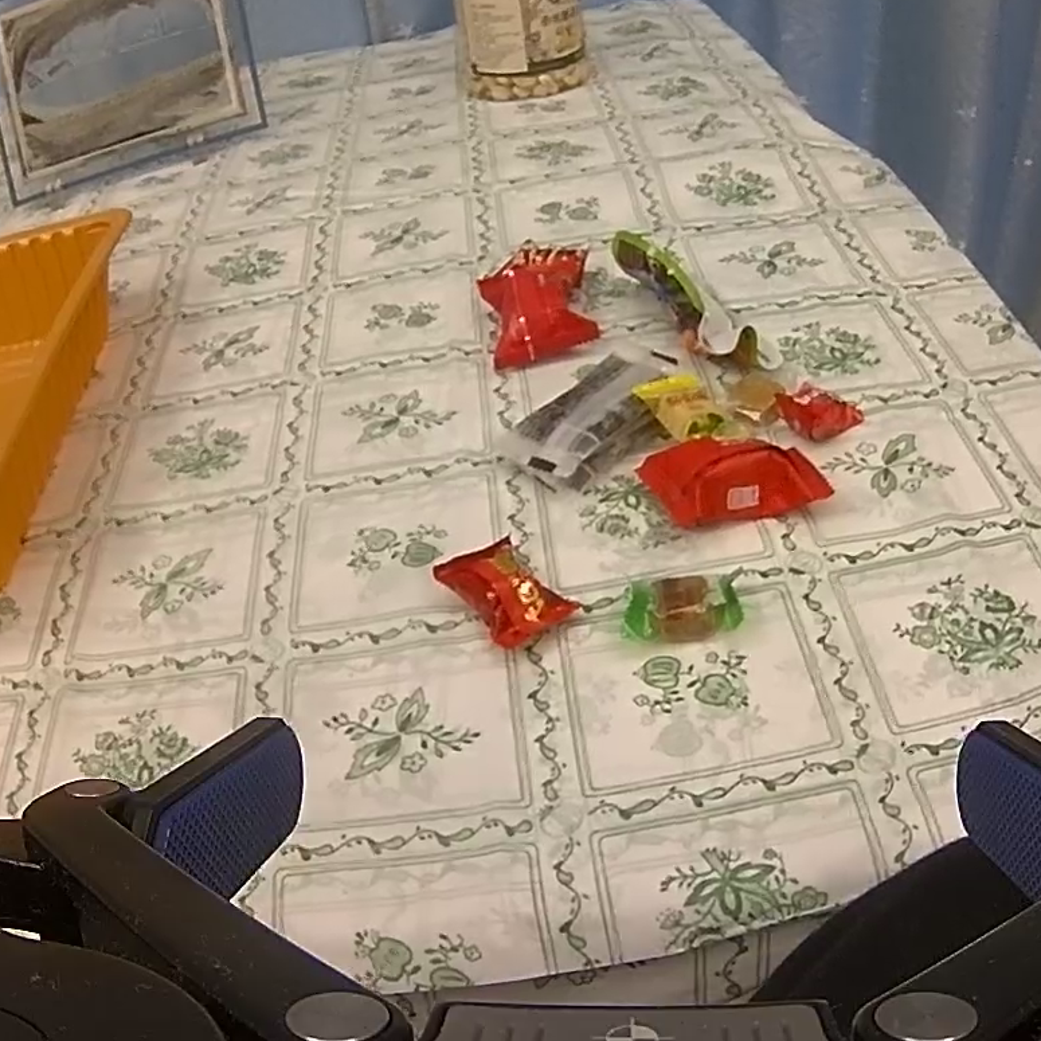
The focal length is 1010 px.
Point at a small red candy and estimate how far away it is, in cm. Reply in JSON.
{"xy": [807, 410], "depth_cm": 41.6}
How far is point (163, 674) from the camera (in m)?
0.352
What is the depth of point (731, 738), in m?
0.322
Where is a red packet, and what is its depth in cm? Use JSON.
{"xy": [486, 579], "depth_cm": 35.7}
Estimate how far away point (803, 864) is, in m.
0.285
